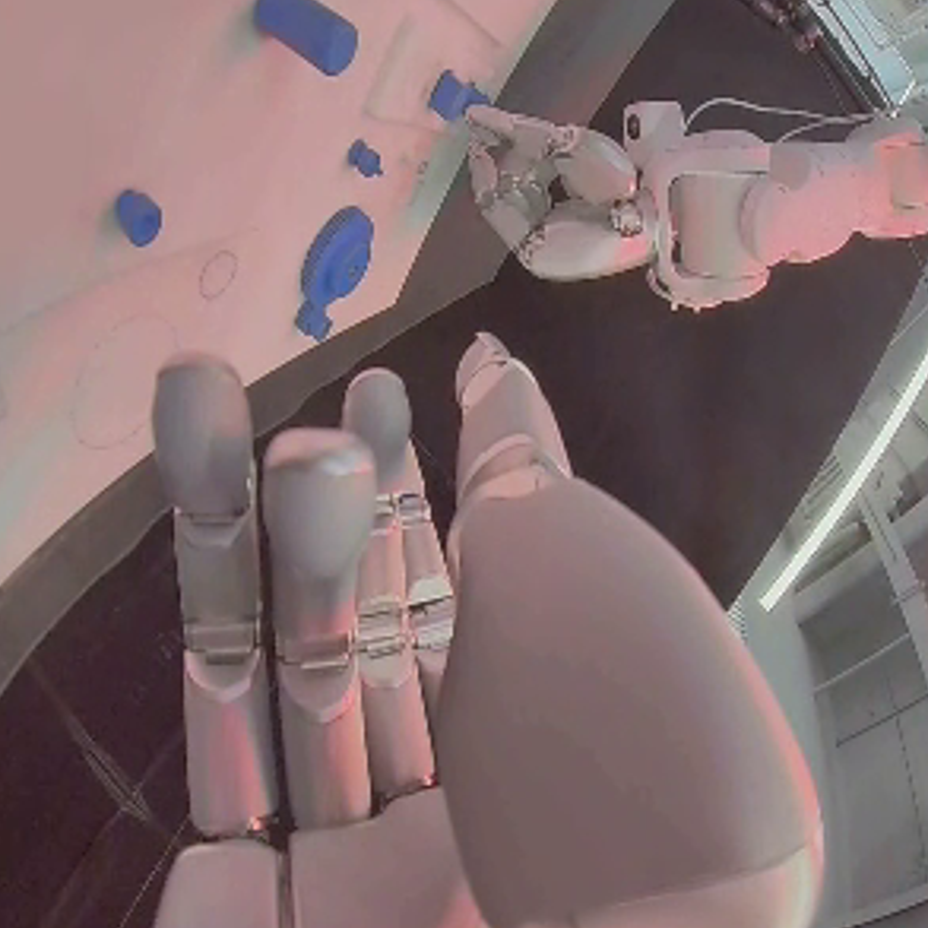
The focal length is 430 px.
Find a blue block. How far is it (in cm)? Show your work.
Position in the image: (337, 258)
Edges: (296, 324), (364, 217)
Span in the image = √((364 - 296)² + (324 - 217)²) = 127 px
Physical span ≈ 7.6 cm
Distance = focal length · physical span / span in the image = 430 · 7.6 / 127 = 25.7 cm
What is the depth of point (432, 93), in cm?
21.2
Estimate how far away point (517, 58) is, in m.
0.269
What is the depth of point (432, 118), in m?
0.233
